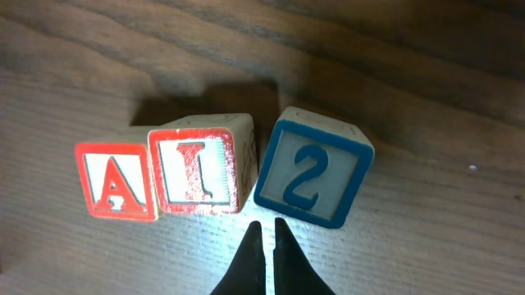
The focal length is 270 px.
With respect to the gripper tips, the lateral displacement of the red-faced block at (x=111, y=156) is 5.1 centimeters to the left.
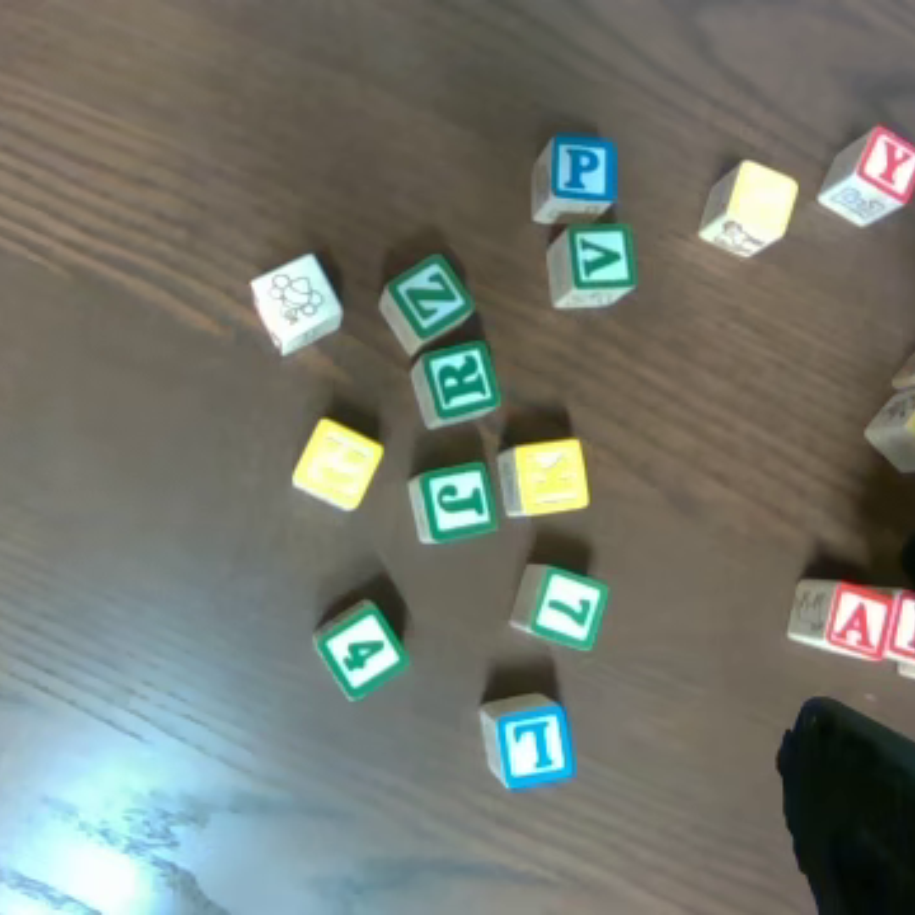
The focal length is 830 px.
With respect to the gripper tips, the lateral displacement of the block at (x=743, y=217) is 17.1 centimeters to the right.
